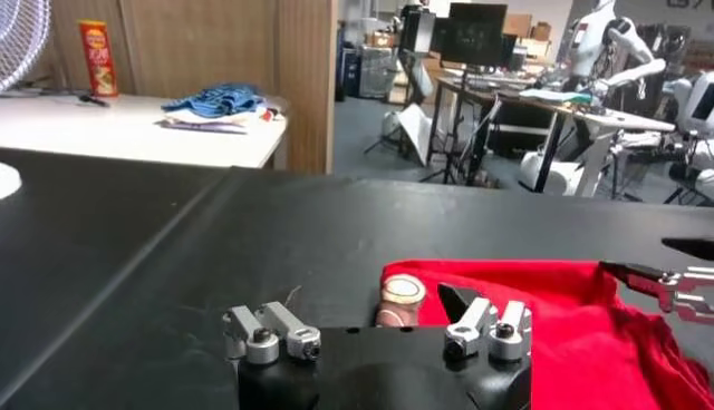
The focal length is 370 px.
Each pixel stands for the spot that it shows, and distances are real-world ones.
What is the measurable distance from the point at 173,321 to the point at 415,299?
20.7cm

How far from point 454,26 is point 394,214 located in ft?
6.38

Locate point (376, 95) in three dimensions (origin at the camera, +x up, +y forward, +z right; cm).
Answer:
(181.4, 598.9, 30.8)

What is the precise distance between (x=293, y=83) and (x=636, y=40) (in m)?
2.32

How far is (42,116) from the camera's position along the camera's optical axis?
0.86 m

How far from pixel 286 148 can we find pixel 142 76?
0.58m

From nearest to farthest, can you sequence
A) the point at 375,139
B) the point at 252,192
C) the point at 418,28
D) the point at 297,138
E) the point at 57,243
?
the point at 57,243 < the point at 252,192 < the point at 297,138 < the point at 418,28 < the point at 375,139

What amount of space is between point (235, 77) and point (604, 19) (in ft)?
8.01

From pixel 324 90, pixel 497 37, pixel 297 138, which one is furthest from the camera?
pixel 497 37

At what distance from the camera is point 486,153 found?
3.75 m

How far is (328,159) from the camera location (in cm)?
109.9

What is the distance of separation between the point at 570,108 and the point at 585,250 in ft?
4.84

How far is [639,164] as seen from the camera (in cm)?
313.9

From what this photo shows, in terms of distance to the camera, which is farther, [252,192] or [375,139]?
[375,139]

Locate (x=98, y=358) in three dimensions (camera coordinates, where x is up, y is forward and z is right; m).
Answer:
(-0.114, 0.272, -0.194)

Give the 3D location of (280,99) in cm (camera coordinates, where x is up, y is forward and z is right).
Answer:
(33.4, 114.7, -24.1)

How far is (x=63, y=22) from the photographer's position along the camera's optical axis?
116.5 centimetres

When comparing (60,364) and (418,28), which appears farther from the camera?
(418,28)

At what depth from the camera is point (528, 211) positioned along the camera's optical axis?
596 mm

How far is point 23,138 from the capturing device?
71.4cm

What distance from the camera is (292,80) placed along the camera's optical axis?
120.7 cm

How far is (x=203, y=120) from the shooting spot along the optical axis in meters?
0.85

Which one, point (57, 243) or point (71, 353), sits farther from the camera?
point (57, 243)
